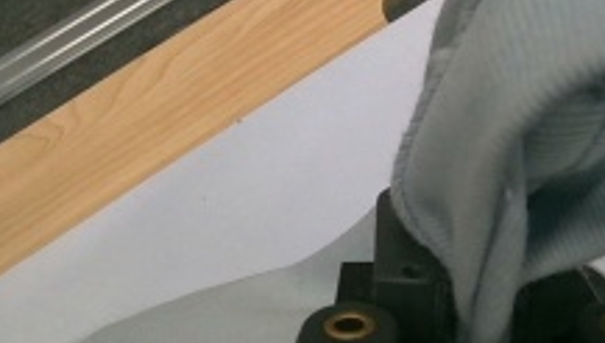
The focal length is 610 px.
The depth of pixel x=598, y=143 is 73 millimetres.
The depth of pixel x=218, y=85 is 428 millimetres.
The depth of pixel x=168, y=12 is 1246 millimetres.
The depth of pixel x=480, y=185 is 71 millimetres.
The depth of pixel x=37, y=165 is 435 millimetres.
